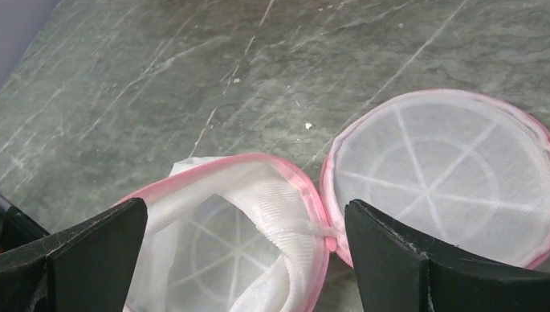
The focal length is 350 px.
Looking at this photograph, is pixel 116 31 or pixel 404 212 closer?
pixel 404 212

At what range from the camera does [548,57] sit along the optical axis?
27.9cm

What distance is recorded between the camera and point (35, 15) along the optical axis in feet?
2.161

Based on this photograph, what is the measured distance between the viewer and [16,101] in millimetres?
581

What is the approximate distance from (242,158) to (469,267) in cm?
21.1

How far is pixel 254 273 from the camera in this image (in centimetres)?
29.7

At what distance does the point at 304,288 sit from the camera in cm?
22.6

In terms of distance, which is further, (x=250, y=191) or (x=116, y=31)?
(x=116, y=31)

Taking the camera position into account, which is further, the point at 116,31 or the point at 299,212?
the point at 116,31

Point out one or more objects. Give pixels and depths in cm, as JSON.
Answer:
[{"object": "pink-rimmed laundry bag", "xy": [233, 252], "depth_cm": 31.1}]

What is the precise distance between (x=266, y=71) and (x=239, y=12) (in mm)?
112

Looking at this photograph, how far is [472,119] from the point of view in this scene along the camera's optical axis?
27.5 cm

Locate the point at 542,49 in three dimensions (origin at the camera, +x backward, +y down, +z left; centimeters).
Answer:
(-28.4, -8.4, -21.1)

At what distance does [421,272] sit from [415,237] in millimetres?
18

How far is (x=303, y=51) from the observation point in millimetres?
377

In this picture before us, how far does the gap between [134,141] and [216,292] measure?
0.220 metres

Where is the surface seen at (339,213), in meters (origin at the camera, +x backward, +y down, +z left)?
(-0.270, 0.044, -0.049)

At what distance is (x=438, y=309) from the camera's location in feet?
0.242
